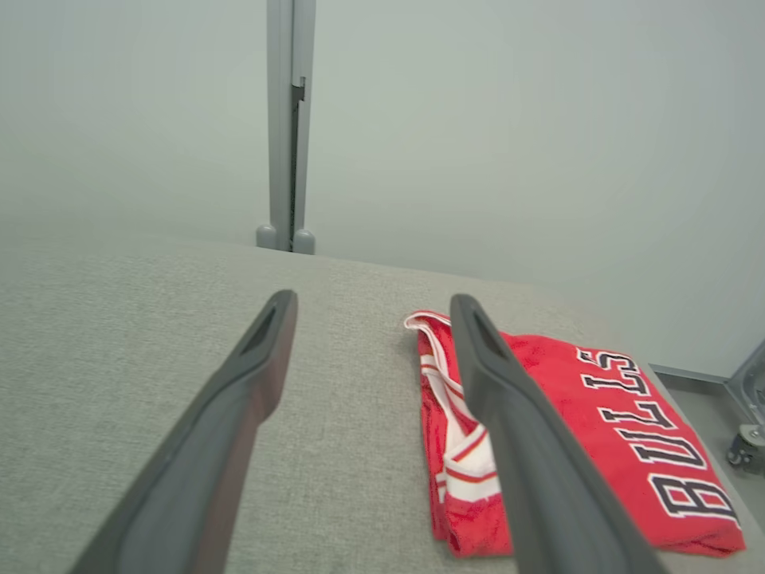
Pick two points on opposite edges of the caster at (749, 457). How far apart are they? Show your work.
Physical span ≈ 6.5 cm
Edge pixels: (729, 447), (763, 464)
Span in pixels = √((763 − 729)² + (464 − 447)²) = 38 px
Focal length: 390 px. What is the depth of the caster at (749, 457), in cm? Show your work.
Depth = focal length × physical span / span in pixels = 390 × 6.5 / 38 = 66.7 cm
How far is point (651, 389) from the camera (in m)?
0.32
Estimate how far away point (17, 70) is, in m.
0.59
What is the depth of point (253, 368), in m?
0.08
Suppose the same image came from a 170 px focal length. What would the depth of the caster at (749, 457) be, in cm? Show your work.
Depth = focal length × physical span / span in pixels = 170 × 6.5 / 38 = 29.1 cm
